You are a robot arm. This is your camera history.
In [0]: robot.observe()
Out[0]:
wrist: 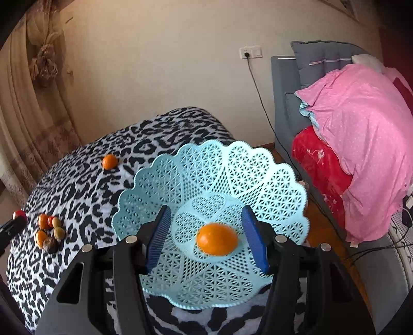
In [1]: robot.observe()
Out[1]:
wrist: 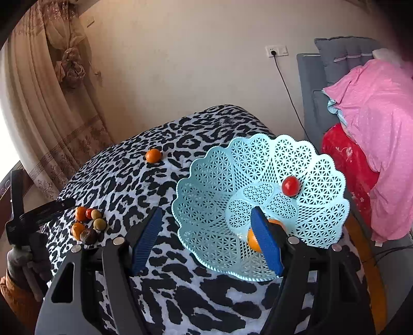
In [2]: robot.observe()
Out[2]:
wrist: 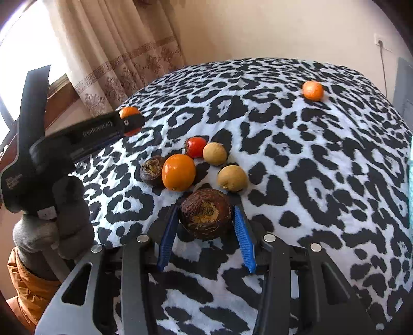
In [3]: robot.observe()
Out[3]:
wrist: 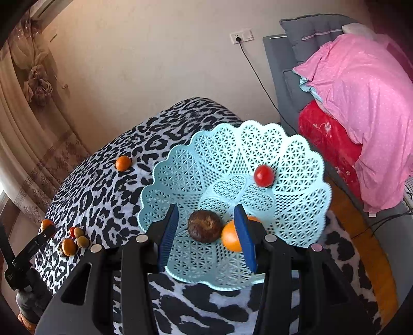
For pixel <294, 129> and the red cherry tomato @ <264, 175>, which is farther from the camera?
Pixel <294, 129>.
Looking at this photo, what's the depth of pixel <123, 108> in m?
~1.044 meters.
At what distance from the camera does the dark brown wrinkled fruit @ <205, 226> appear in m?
~0.168 meters.
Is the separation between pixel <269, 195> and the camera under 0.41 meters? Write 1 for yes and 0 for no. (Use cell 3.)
1
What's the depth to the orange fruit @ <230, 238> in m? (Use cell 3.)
~0.144 meters.
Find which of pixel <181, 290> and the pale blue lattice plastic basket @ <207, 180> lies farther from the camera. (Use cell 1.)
The pale blue lattice plastic basket @ <207, 180>.
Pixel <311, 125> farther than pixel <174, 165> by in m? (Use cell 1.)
~0.687 meters.
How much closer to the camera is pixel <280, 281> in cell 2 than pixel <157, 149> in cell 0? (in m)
0.312 meters.
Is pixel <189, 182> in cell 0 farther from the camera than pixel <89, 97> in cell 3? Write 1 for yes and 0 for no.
0
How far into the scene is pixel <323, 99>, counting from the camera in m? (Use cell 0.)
~0.743 meters.
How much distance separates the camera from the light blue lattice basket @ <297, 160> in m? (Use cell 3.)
~0.175 meters.
